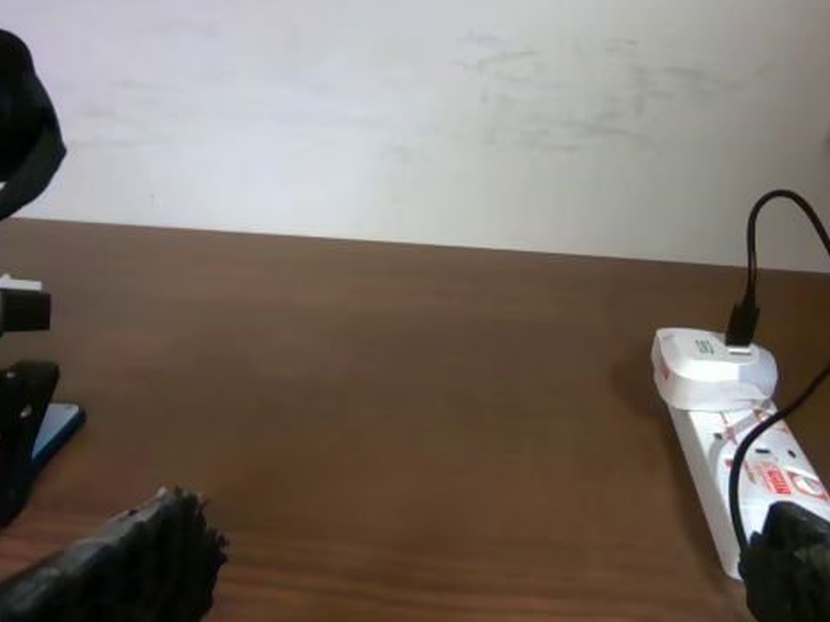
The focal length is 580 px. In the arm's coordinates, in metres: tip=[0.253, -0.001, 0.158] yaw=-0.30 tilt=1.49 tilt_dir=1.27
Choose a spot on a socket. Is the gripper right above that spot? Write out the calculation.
Socket: at (766, 462)
Spot straight below the gripper: below the image
Offset right in the image ~ 0.162 m
Offset up in the image ~ 0.176 m
Image right, in the arm's axes = (cos(yaw), sin(yaw)) = (cos(-0.30), sin(-0.30)) = (0.955, -0.296)
Image up, in the arm's axes = (-sin(yaw), cos(yaw)) = (0.296, 0.955)
Move = offset right * image right + offset up * image up = 0.162 * (0.955, -0.296) + 0.176 * (0.296, 0.955) = (0.207, 0.120) m
New position = tip + move = (0.253, -0.001) + (0.207, 0.120) = (0.460, 0.119) m
Distance to move = sqrt(0.207**2 + 0.120**2) = 0.239 m
Lined up (within 0.02 m)? 0.239 >= 0.02, so no
